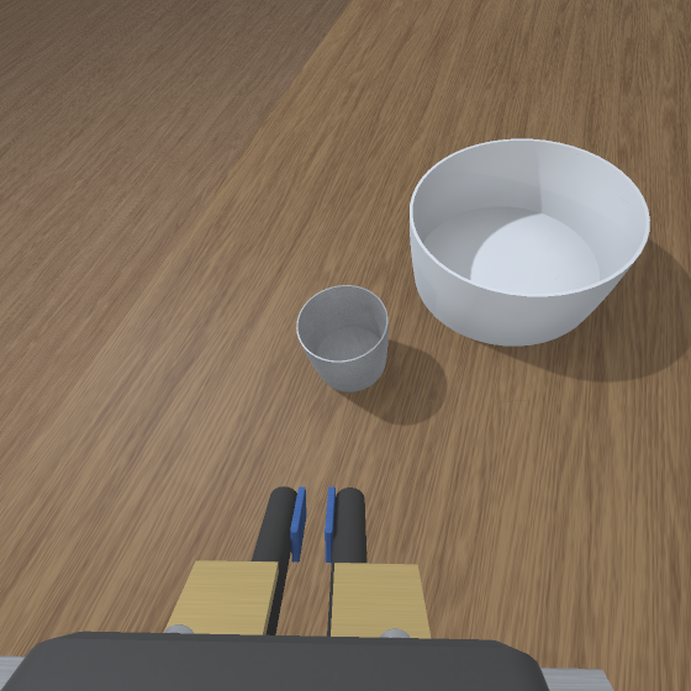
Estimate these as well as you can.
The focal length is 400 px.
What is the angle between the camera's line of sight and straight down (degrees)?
31
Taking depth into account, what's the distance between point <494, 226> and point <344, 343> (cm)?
19
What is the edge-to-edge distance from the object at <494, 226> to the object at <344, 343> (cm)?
5
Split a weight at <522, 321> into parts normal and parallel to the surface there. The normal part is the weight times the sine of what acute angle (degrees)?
4
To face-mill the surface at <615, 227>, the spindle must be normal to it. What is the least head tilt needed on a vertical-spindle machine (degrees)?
86
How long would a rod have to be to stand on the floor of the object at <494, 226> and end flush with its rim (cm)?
7
